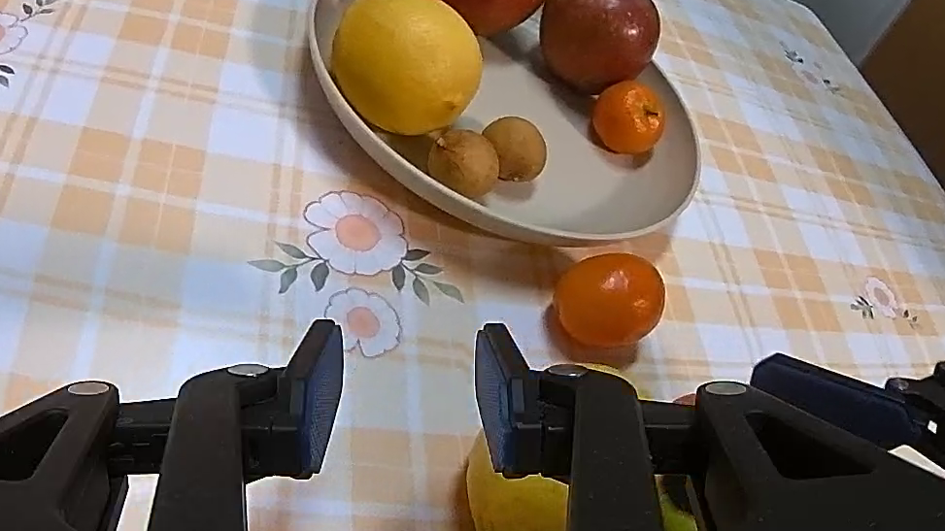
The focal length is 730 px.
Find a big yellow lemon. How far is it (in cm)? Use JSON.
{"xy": [408, 62], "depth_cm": 27.0}
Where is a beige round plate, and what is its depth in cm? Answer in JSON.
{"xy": [654, 205], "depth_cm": 31.3}
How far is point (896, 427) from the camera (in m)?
0.169
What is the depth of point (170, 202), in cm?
24.8
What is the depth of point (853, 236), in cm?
38.3
